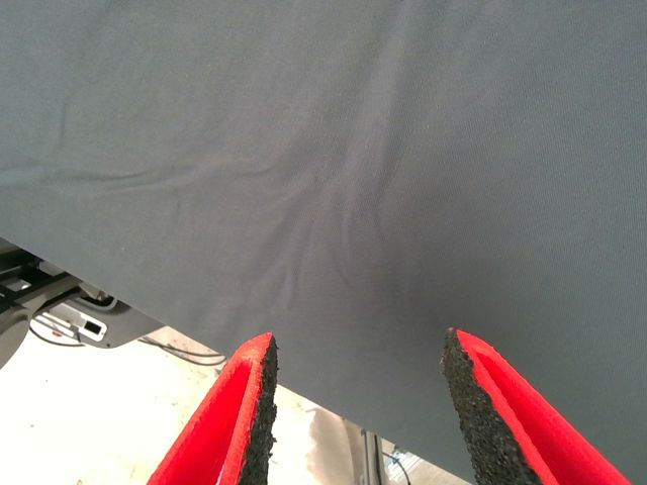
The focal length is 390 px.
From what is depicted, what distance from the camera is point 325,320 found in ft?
0.89

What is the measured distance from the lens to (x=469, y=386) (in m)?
0.08

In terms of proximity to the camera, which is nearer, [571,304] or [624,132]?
[624,132]

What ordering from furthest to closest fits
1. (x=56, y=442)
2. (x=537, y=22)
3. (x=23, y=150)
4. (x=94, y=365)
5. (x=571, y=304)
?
(x=56, y=442)
(x=94, y=365)
(x=571, y=304)
(x=23, y=150)
(x=537, y=22)

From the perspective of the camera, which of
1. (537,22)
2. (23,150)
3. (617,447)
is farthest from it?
(617,447)

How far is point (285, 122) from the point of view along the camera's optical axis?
222 millimetres

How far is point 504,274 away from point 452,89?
0.12 meters

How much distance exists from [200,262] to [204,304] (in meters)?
0.03

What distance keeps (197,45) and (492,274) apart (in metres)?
0.22

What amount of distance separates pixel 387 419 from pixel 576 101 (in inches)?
9.79

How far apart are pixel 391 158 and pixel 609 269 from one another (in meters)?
0.16

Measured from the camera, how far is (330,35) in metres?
0.20

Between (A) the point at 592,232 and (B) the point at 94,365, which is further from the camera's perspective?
(B) the point at 94,365

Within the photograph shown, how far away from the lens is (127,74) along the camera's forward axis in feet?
0.70

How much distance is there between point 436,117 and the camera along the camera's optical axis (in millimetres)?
220

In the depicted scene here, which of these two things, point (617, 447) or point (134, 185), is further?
point (617, 447)

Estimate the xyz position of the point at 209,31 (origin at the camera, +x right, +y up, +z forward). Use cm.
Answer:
(-6.2, 11.6, 20.6)

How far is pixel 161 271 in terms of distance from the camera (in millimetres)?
259

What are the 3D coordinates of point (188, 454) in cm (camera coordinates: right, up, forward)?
(-2.3, -3.4, 6.4)

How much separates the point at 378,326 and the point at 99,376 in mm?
1444

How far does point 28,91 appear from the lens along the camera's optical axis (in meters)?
0.22

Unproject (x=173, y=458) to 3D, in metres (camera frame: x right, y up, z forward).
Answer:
(-0.024, -0.033, 0.062)

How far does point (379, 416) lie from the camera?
30.0 cm
